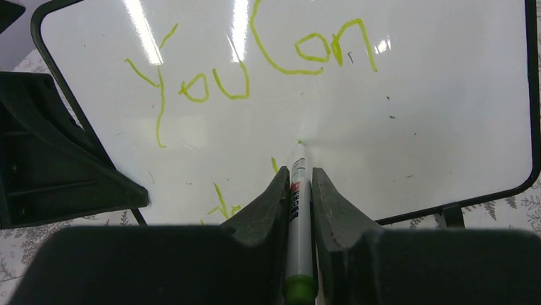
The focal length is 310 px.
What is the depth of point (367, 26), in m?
0.182
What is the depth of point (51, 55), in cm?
19.9
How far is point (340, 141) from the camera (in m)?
0.211
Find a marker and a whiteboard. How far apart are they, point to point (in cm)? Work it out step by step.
Marker: pixel (300, 287), depth ≈ 7.7 cm
Whiteboard: pixel (406, 116), depth ≈ 20.2 cm
Difference in the image plane ≈ 8.6 cm
Depth difference = 20.2 - 7.7 = 12.5 cm
Straight-line distance = √(difference in the image plane² + depth difference²) = √(8.6² + 12.5²) = 15.2 cm
